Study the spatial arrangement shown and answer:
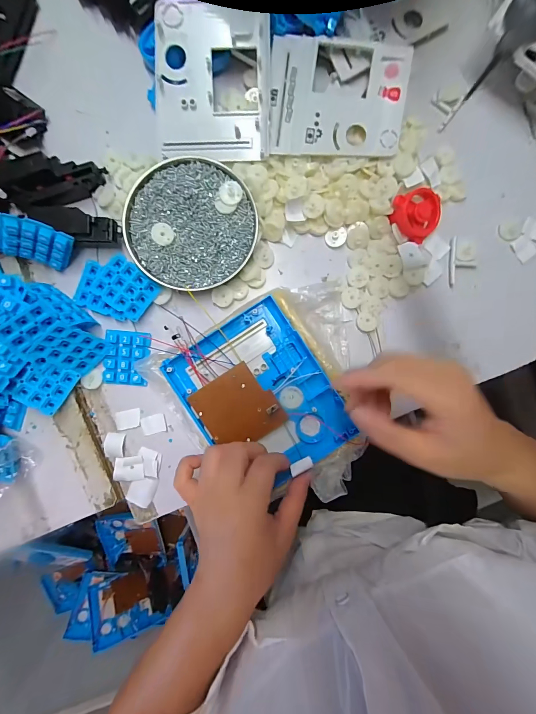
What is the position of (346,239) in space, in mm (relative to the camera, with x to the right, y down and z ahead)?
(87, -130, 343)

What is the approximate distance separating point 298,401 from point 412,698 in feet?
0.686

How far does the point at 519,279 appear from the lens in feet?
1.140

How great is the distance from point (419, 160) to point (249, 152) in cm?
18.5

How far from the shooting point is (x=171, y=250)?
0.333 metres

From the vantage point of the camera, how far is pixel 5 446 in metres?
0.309

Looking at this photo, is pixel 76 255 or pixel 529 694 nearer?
pixel 529 694

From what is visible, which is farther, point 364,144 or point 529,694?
point 364,144

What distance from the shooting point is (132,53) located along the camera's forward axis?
1.123 feet

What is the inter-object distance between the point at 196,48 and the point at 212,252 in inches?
7.73

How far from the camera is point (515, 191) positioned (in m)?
0.347

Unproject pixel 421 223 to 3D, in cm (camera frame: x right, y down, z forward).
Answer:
(16.4, -14.3, 33.2)

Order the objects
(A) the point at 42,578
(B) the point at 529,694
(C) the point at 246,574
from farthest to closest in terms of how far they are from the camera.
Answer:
(A) the point at 42,578, (C) the point at 246,574, (B) the point at 529,694

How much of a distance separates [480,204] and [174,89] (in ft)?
1.157

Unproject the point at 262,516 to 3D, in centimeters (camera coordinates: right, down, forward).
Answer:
(-0.4, 12.6, 24.5)

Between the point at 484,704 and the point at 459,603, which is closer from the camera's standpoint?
the point at 484,704

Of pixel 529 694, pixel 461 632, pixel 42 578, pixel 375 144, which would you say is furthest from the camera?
pixel 42 578

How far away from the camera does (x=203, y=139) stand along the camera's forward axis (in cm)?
33.0

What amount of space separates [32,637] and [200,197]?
112.6 cm

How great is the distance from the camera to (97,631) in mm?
655

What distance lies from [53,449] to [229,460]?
0.211 metres

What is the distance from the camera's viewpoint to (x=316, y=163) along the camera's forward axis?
32.9 cm

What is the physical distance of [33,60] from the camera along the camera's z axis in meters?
0.342
